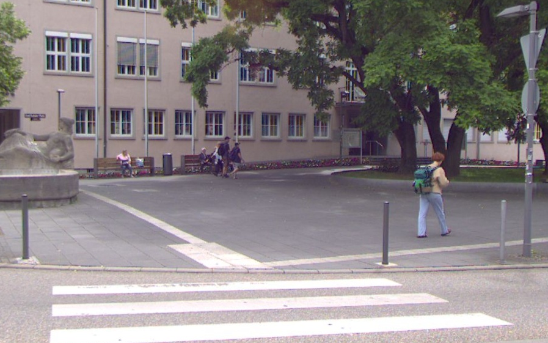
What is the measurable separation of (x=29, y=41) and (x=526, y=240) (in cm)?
2665

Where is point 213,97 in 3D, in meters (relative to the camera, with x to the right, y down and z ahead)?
(-3.65, -4.22, 35.53)

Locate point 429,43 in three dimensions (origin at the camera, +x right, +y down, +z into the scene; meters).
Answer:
(4.17, -3.32, 16.65)

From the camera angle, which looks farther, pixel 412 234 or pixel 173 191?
pixel 173 191

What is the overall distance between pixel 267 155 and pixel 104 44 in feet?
37.3

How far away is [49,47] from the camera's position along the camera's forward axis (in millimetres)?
30742

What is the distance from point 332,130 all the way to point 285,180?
18399 millimetres

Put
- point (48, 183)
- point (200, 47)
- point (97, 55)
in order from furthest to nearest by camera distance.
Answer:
point (97, 55) → point (200, 47) → point (48, 183)

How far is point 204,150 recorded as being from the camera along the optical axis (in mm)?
30333

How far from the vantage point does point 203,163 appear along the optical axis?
104ft

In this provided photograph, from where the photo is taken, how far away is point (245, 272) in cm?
813

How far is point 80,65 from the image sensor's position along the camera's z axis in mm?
36249

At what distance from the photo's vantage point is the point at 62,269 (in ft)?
25.2

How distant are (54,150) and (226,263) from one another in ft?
34.6

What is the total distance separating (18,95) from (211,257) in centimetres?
2497

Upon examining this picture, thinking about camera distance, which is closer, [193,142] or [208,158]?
[208,158]

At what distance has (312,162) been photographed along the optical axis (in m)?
33.9

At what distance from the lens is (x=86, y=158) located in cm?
3188

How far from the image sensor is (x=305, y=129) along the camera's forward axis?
1534 inches

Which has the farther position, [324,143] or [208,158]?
[324,143]

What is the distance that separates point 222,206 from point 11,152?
6.95 metres

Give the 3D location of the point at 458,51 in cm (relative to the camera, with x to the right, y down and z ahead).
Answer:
(492, -310, 1659)

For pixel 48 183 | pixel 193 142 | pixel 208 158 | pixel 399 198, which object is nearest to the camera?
pixel 48 183
